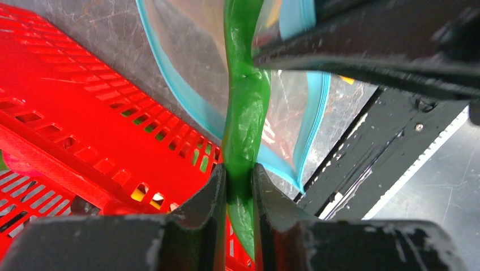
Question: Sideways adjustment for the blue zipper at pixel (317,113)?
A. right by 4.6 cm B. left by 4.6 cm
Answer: A. right by 4.6 cm

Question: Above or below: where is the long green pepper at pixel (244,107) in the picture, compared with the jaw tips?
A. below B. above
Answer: B. above

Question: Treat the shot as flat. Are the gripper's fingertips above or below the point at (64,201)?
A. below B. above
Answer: B. above

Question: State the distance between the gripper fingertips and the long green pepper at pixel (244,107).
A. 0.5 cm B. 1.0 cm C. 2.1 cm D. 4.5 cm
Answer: D. 4.5 cm

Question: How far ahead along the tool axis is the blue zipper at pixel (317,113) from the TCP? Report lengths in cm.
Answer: 2.3 cm

